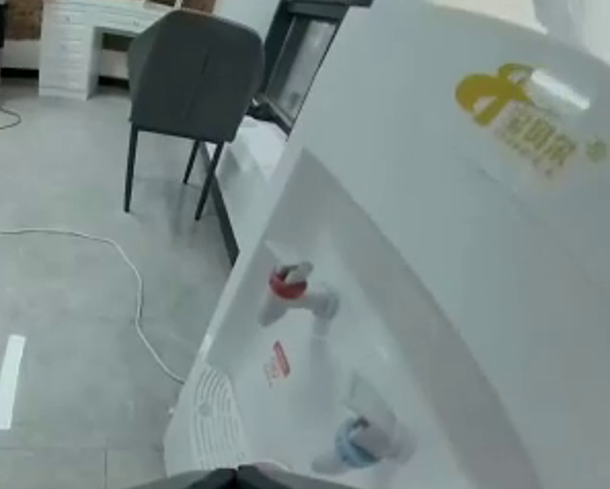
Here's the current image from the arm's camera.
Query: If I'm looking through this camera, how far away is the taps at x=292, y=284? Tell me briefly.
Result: In camera coordinates, the taps at x=292, y=284 has a depth of 7.6 inches.
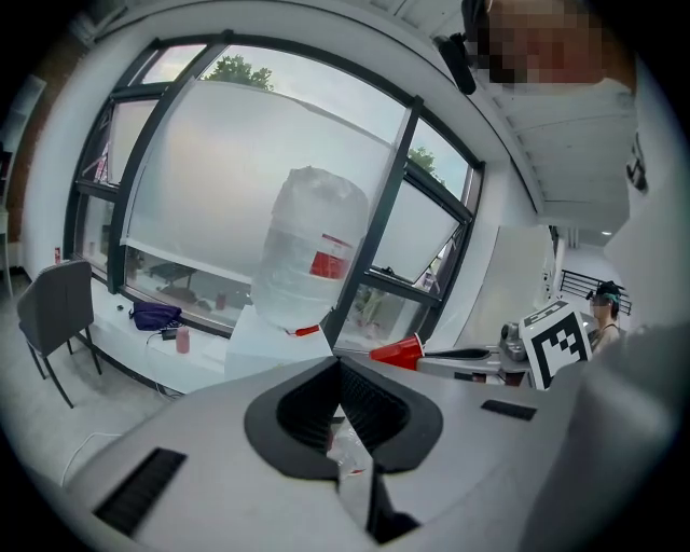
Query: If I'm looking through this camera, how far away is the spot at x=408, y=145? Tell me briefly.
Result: In camera coordinates, the spot at x=408, y=145 has a depth of 36.1 inches.
